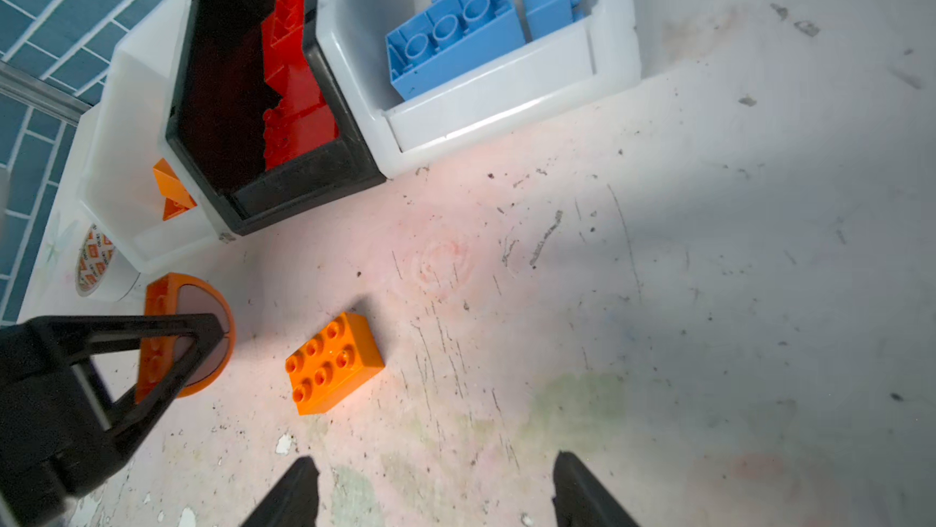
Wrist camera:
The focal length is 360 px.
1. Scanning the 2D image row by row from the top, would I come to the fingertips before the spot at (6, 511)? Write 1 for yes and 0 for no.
1
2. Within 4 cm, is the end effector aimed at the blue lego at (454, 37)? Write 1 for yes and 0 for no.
0
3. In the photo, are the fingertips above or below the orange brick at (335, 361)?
below
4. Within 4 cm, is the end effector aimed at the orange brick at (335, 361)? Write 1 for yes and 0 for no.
0
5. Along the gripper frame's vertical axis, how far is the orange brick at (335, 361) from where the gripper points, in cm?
down by 4.0 cm
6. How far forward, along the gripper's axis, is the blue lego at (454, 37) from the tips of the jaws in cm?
around 13.8 cm
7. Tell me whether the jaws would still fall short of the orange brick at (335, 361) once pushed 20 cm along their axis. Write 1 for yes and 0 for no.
0
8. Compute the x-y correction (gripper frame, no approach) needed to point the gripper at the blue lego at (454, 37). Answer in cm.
right by 1.3 cm, up by 10.0 cm
